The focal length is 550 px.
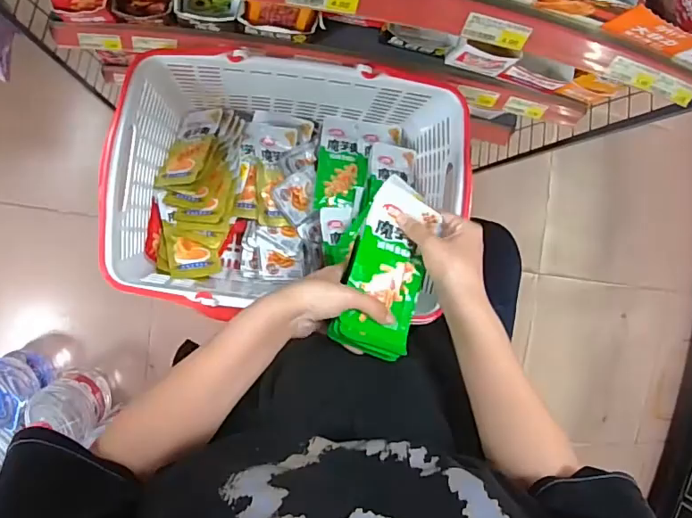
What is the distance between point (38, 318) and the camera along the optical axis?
4.357 ft

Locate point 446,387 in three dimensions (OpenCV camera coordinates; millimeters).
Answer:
(100, 127, 528)

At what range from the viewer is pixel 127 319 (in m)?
1.338

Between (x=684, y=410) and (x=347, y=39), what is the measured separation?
1.661 meters

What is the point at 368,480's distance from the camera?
1.011 feet

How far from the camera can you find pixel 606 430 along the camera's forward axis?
5.244ft

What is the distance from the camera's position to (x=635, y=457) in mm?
1602

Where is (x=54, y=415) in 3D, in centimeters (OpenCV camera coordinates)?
(-61.4, 34.3, 102.1)

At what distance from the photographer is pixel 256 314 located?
44.8 centimetres

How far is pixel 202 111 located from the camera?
2.702ft

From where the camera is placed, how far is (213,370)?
409mm

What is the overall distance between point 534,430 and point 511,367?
0.058 m

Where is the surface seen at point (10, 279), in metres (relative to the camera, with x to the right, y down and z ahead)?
(-0.895, 0.061, 1.276)

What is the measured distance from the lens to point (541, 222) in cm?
148.2
